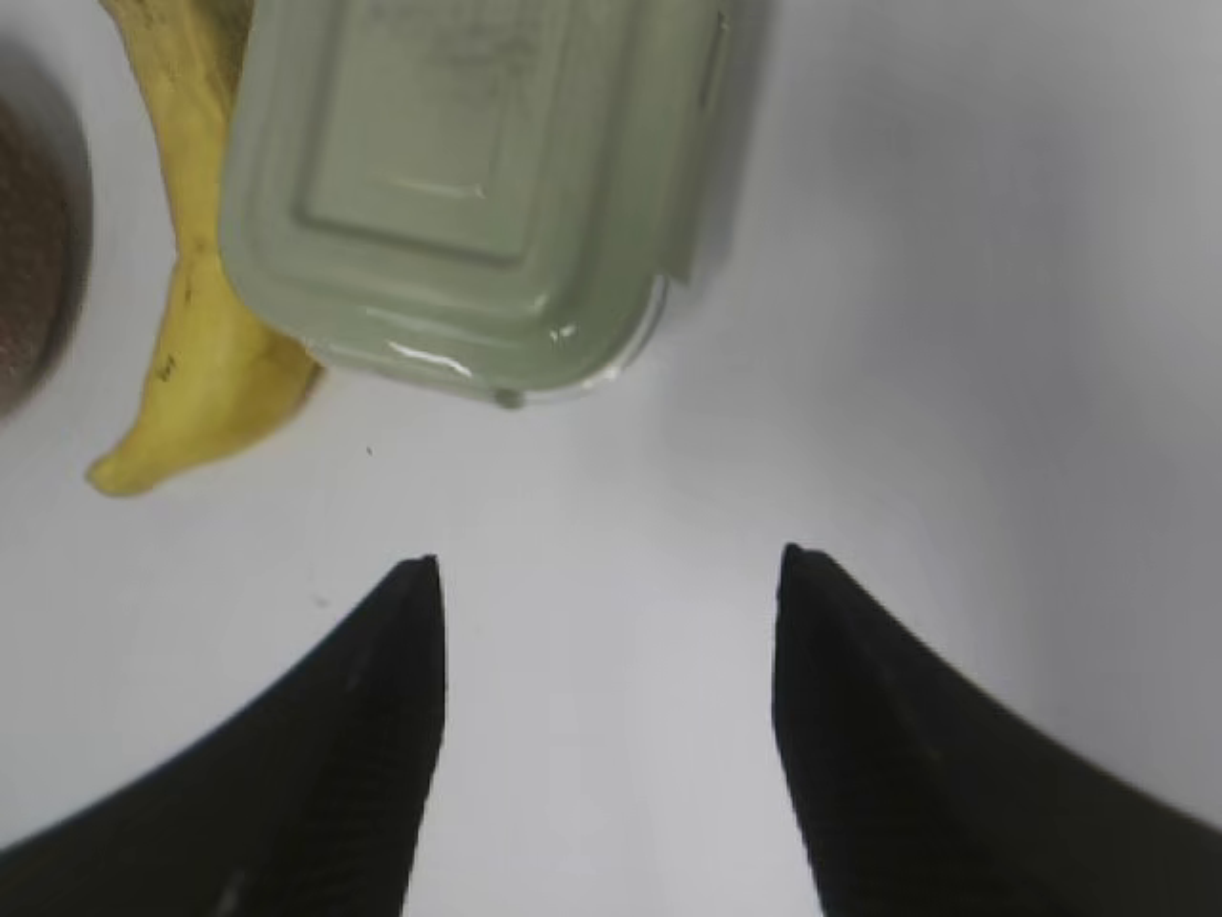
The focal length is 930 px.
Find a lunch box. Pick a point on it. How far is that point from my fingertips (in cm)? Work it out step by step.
Where the fingertips would meet: pixel (606, 620), depth: about 12.1 cm
Lunch box: pixel (480, 172), depth: about 19.3 cm
Forward = object depth - fingertip depth = 19.3 - 12.1 = 7.2 cm
Right of the fingertips: about -2.7 cm
Down from the fingertips: about -7.7 cm
Total distance = sqrt(forward^2 + right^2 + down^2) = sqrt(7.2^2 + (-2.7)^2 + (-7.7)^2) = 10.9 cm
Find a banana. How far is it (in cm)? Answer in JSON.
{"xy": [193, 325], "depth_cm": 23.7}
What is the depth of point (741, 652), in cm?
23.3
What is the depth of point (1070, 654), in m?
0.212
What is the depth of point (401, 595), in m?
0.103
